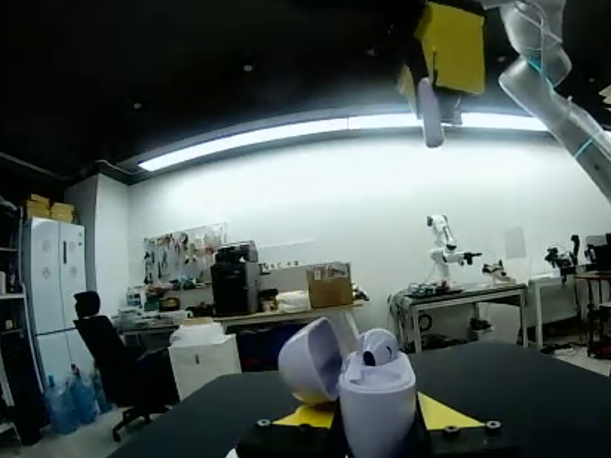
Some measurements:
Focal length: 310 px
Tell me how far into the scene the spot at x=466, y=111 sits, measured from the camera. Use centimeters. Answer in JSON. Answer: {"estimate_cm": 269.1}
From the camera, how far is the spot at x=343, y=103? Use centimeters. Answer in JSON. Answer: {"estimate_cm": 299.4}
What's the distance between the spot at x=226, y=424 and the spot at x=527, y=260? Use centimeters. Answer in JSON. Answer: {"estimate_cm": 275.9}
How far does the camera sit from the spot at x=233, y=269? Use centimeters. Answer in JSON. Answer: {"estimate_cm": 273.8}
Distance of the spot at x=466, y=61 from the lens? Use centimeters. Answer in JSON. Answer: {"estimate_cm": 9.3}
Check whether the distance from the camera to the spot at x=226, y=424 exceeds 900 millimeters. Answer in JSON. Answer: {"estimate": false}
